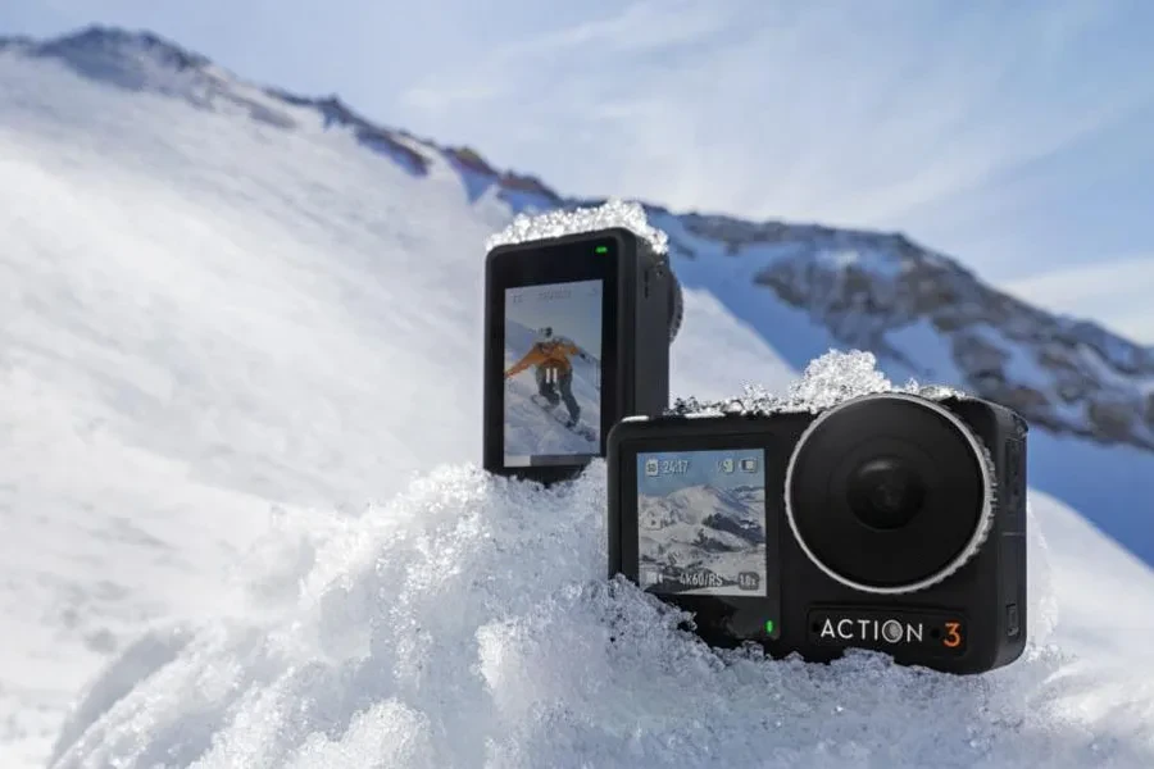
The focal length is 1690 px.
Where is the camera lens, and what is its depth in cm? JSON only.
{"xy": [887, 494], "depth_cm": 30.3}
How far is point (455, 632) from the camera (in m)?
0.35
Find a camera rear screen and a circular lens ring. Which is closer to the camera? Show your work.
Camera rear screen: pixel (553, 373), depth ≈ 40.6 cm
Circular lens ring: pixel (970, 544), depth ≈ 29.7 cm
Depths: 29.7 < 40.6
Answer: circular lens ring
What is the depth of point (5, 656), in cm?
56.1
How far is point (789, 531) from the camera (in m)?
0.32
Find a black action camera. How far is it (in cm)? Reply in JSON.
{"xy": [835, 527], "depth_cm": 30.8}
